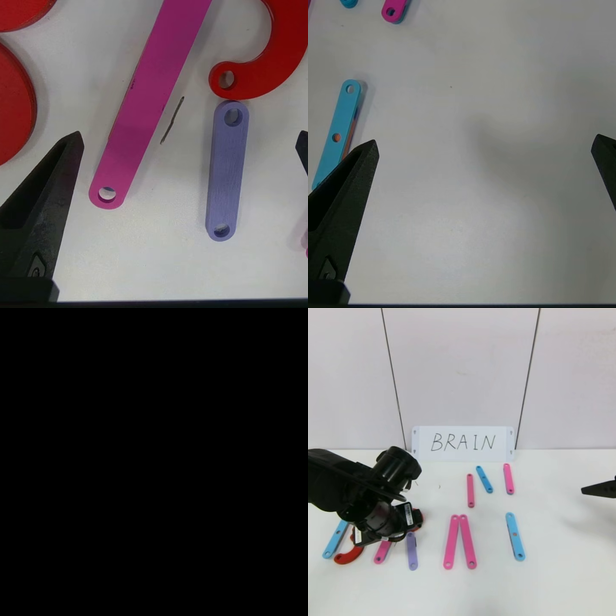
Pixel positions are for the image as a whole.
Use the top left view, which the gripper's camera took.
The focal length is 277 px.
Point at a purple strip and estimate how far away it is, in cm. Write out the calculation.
Position in the image: (226, 170)
Opposite edges: (210, 169), (242, 172)
Size in the image = √((242 - 210)² + (172 - 169)²) = 32 px
True size ≈ 1.9 cm
Depth = focal length × true size / size in the image = 277 × 1.9 / 32 = 16.4 cm
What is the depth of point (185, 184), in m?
0.17
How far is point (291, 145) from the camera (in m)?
0.16
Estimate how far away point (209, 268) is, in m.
0.19
